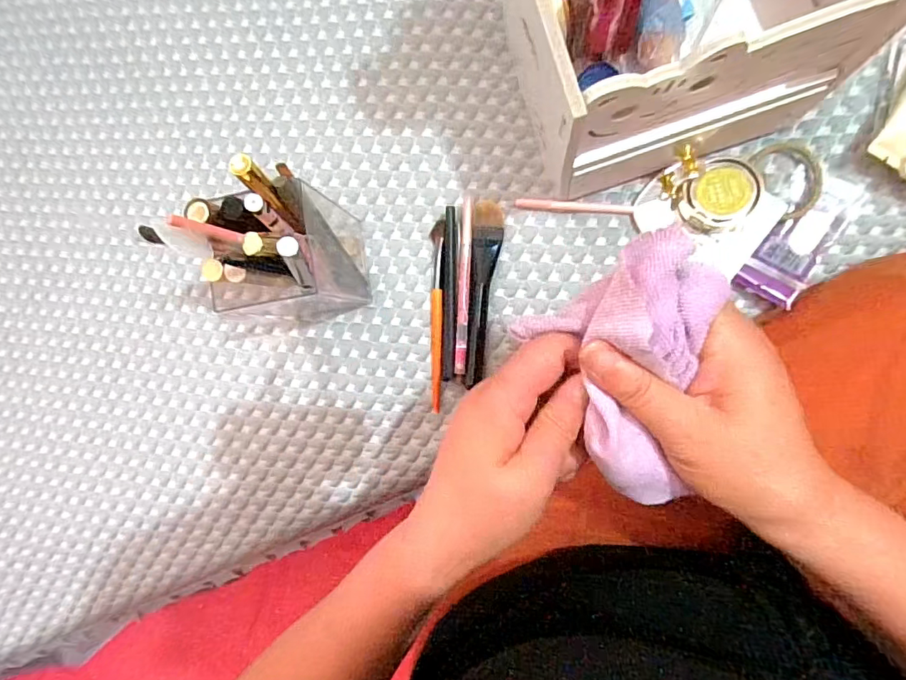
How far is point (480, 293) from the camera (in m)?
0.368
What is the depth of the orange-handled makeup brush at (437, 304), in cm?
37.9
